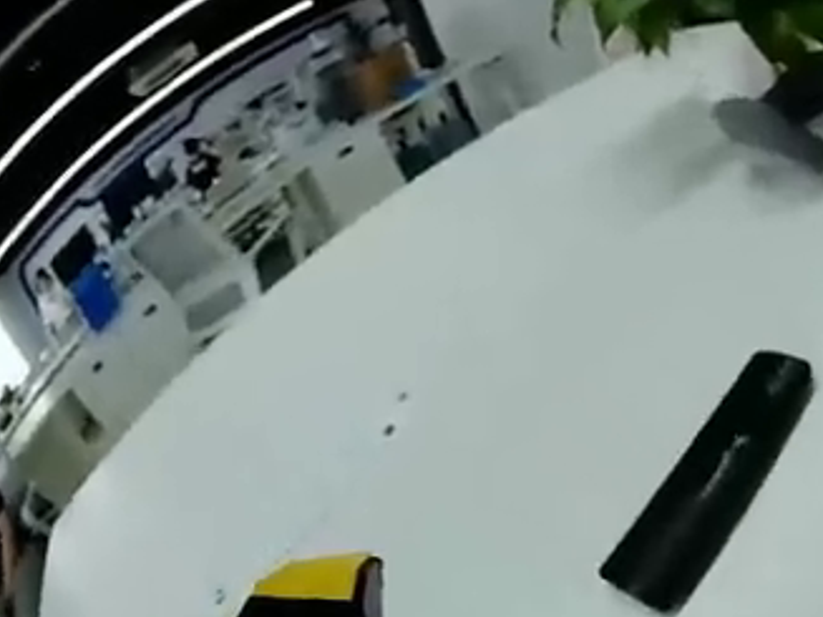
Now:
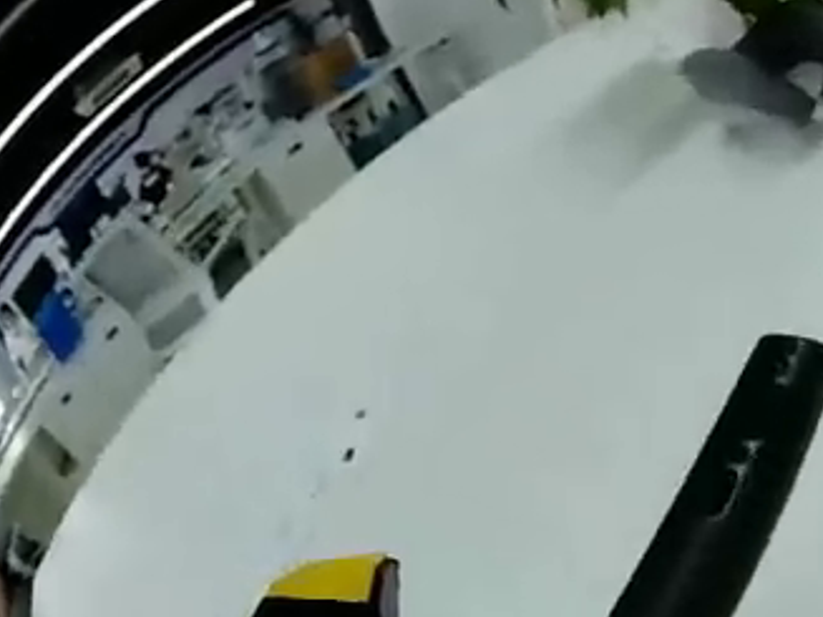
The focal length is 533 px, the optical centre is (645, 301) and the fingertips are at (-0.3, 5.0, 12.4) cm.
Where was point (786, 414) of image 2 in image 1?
[769, 417]
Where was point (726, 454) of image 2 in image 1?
[714, 445]
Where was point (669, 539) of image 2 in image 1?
[657, 512]
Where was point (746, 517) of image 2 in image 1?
[724, 497]
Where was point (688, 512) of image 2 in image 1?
[676, 490]
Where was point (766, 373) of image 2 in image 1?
[757, 383]
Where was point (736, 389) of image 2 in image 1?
[729, 393]
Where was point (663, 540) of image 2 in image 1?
[652, 512]
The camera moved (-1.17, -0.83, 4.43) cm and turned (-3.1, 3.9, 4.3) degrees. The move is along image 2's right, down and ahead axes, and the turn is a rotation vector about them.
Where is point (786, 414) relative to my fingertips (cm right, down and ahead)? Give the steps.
Match in image 1: (769, 417)
Lens distortion: small
With the camera's turn undone = (769, 417) rotated by (3.1, -3.9, -4.3) degrees = (737, 378)
Disparity in x = 737 - 786 = -49 px
Pixels from centre = 737 - 645 = 92 px
Depth = (focal length * move right - pixels from centre * move ahead) / disparity = (533 * (-1.17) - 92 * 4.43) / (-49) = (-623.61 - 407.56) / (-49) = -1031.17 / (-49) = 21.0 cm
Right of the camera: about 5.8 cm
Down from the camera: about 4.6 cm
From the fingertips = (right, down, depth) - fingertips = (5.8, 4.6, 21.0) - (-0.3, 5.0, 12.4) = (6.1, -0.4, 8.6) cm
Between the fingers? no
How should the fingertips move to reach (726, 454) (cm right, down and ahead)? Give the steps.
Match in image 1: (714, 445)
Lens distortion: small
With the camera's turn undone = (714, 445) rotated by (3.1, -3.9, -4.3) degrees = (686, 410)
Disparity in y = 410 - 454 = -44 px
Pixels from centre = 410 - 301 = 109 px
Depth = (focal length * move down - pixels from centre * move ahead) / disparity = (533 * (-0.83) - 109 * 4.43) / (-44) = (-442.39 - 482.87) / (-44) = -925.26 / (-44) = 21.0 cm
Right of the camera: about 3.3 cm
Down from the camera: about 6.3 cm
From the fingertips = (right, down, depth) - fingertips = (3.3, 6.3, 21.0) - (-0.3, 5.0, 12.4) = (3.6, 1.3, 8.6) cm
Between the fingers? no
